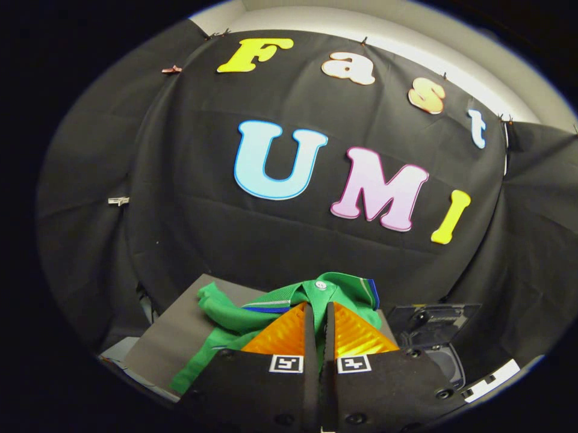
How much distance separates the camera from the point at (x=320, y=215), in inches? 29.1 inches
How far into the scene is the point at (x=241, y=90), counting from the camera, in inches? 23.6 inches
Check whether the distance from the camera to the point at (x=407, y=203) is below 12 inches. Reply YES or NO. NO
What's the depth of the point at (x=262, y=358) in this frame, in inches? 2.4 inches
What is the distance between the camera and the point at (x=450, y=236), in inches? 29.1 inches
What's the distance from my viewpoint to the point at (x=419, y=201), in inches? 28.0 inches
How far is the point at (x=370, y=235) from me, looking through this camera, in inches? 29.7 inches
